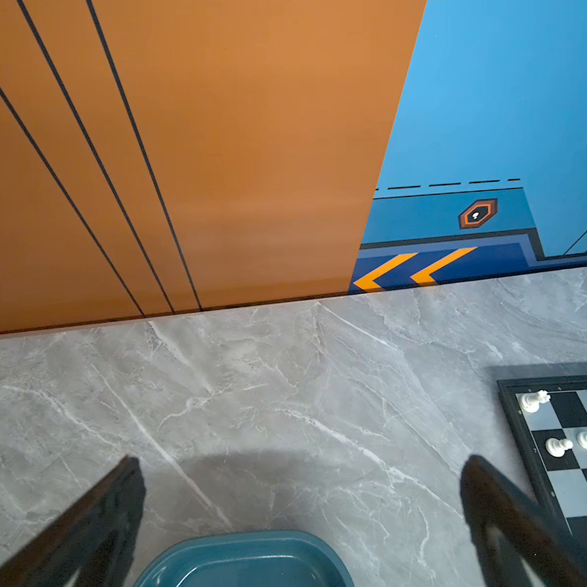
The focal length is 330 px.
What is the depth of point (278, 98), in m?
0.243
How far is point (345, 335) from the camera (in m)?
0.411
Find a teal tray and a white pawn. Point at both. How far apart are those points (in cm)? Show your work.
Teal tray: at (284, 557), depth ≈ 28.7 cm
White pawn: at (558, 447), depth ≈ 32.6 cm
Offset in the image plane ≈ 27.9 cm
Depth offset = 32.6 - 28.7 = 3.9 cm
Distance = √(offset in the image plane² + depth offset²) = √(27.9² + 3.9²) = 28.2 cm
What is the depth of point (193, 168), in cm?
27.7
